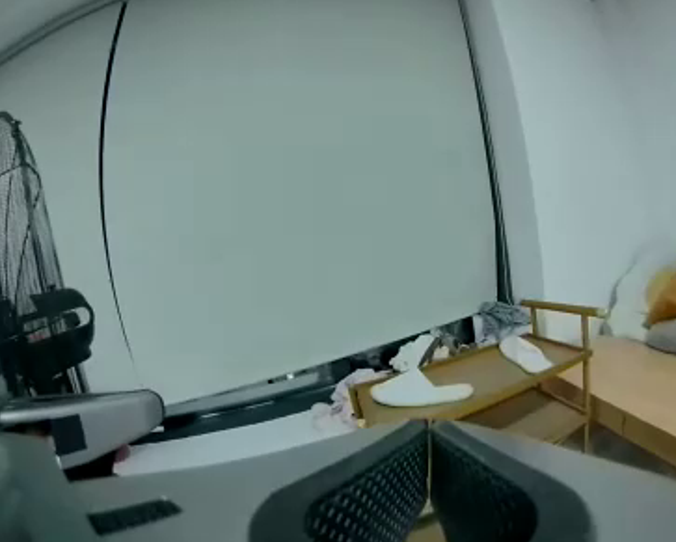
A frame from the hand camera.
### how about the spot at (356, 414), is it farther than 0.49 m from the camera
yes

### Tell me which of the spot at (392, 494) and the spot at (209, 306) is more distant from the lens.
spot at (209, 306)

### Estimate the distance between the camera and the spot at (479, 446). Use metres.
0.071

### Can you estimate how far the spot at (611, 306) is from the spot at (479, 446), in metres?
1.672

